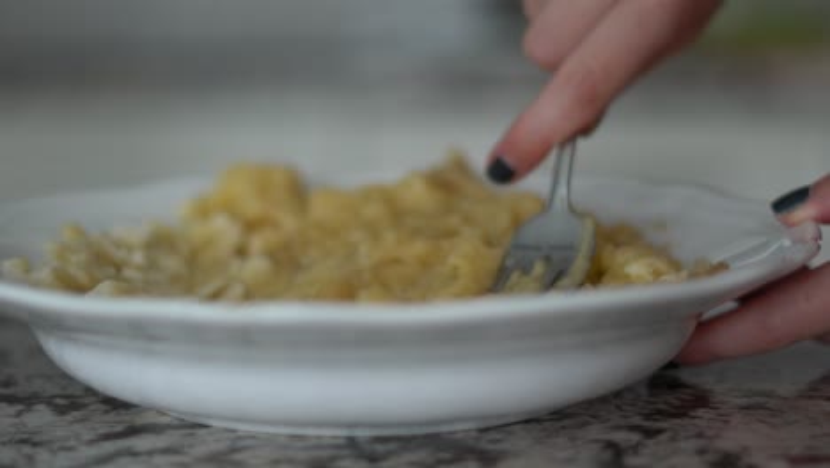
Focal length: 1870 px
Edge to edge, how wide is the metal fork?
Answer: around 1 inch
